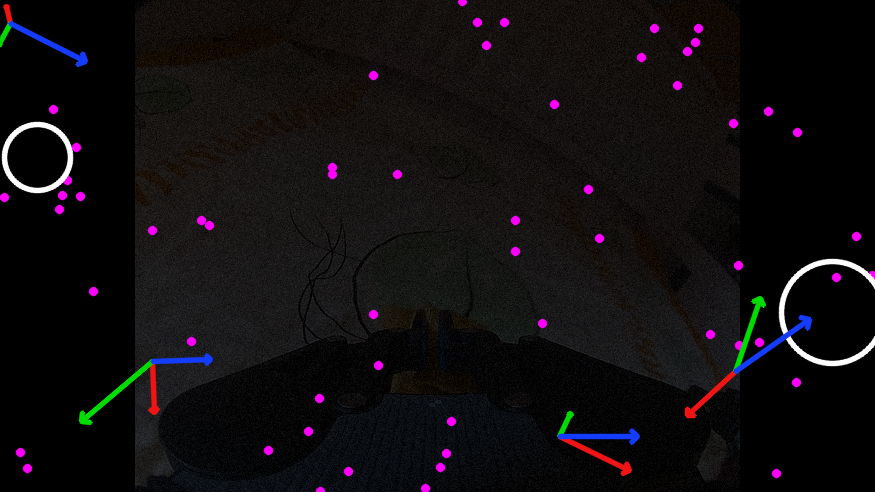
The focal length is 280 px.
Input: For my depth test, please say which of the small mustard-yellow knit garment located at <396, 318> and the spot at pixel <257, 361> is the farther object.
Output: The small mustard-yellow knit garment located at <396, 318> is further away.
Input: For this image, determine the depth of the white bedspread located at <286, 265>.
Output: Maybe 10 inches.
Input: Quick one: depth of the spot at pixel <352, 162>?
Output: Depth: 19 inches.
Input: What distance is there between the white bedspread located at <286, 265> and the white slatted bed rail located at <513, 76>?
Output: I get 39 inches.
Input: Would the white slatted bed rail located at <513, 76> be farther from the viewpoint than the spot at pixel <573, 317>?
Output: Yep
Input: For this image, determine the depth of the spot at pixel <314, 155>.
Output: 17 inches or so.
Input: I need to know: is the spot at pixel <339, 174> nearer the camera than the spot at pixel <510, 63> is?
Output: Yep
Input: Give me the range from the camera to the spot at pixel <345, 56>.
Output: 33 inches or so.
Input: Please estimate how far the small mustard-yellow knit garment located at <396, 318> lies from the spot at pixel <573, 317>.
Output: Best guess: 11 inches.
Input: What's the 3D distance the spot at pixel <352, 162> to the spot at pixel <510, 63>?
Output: About 30 inches.
